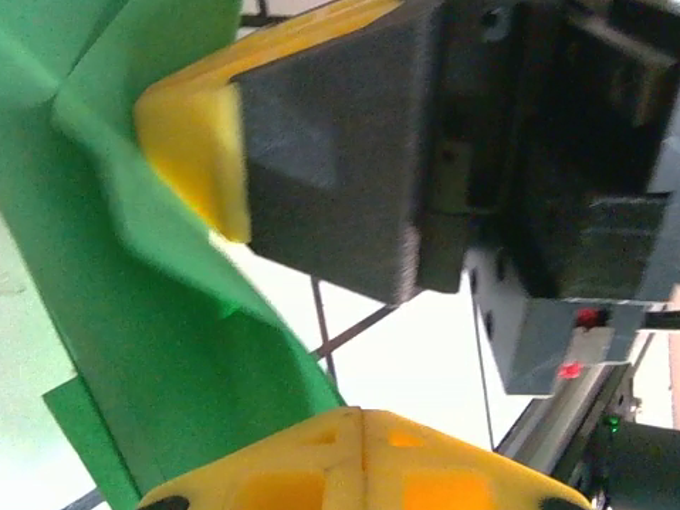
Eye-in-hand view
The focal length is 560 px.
Q: How far is the surface at (x=557, y=44) located from the surface at (x=64, y=135) in inches?
A: 3.8
Q: How far is the surface at (x=22, y=334) located from the surface at (x=100, y=304) in inches?
A: 0.6
Q: How far is the surface at (x=374, y=90) located from the surface at (x=663, y=475) in inches?
A: 14.1
Q: Need the closer of the surface at (x=100, y=304) and the surface at (x=374, y=90) to the camera.
A: surface at (x=374, y=90)
Q: Work out which of the surface at (x=22, y=334) and the surface at (x=663, y=475) is closer to the camera.
A: surface at (x=22, y=334)
Q: I want to know how far the surface at (x=557, y=44) is from the camera. In inches, please.
A: 3.8
Q: How far away does the surface at (x=64, y=135) sit from the point where this was shot in inches?
A: 4.5
